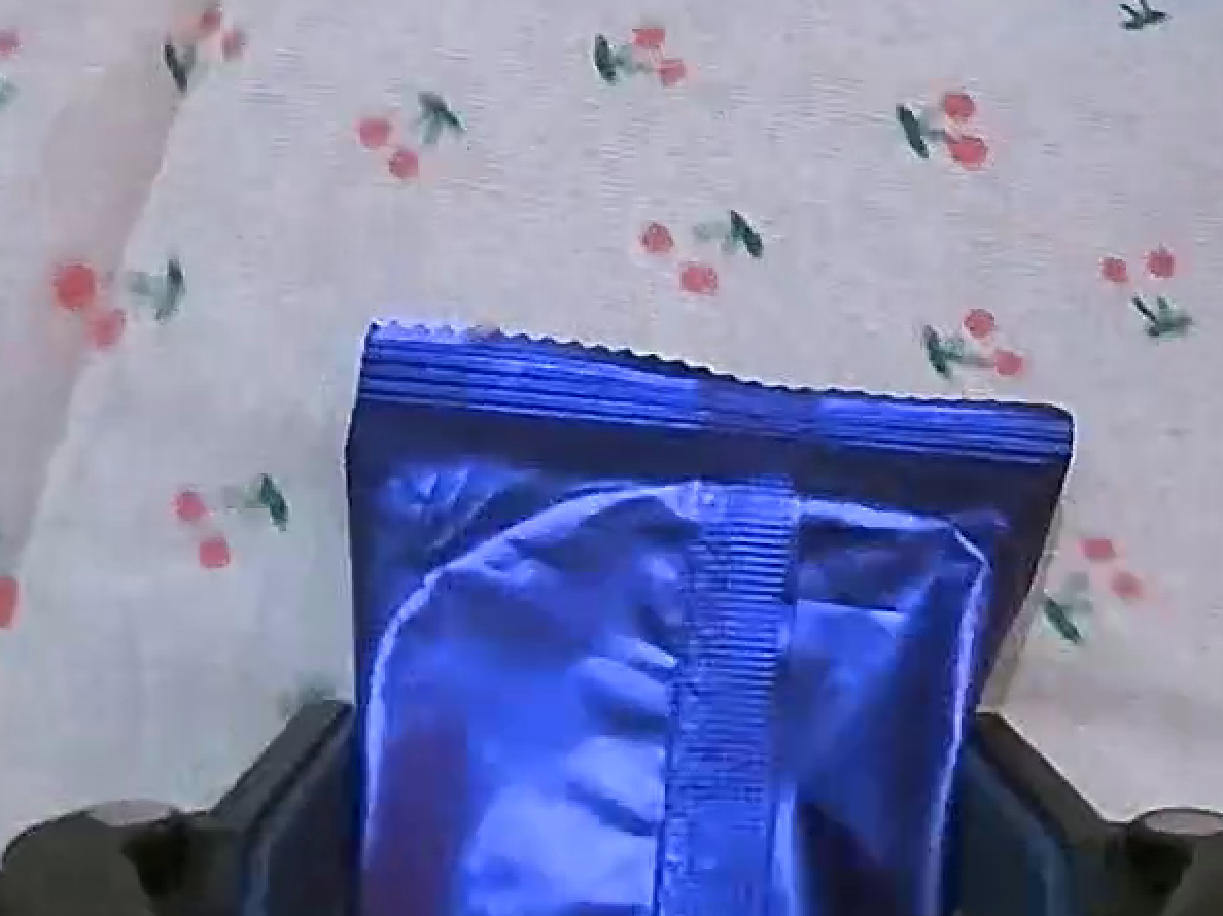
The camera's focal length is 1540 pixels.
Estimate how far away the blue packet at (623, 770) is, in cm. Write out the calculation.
Actual size: about 5.2 cm
Endpoints: (351, 735), (951, 814)
Size in the image = sqrt((951 - 351)^2 + (814 - 735)^2) = 605 px
Depth = focal length * actual size / size in the image = 1540 * 5.2 / 605 = 13.2 cm
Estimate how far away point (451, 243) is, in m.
0.18
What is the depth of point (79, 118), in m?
0.19
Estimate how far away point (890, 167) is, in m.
0.19
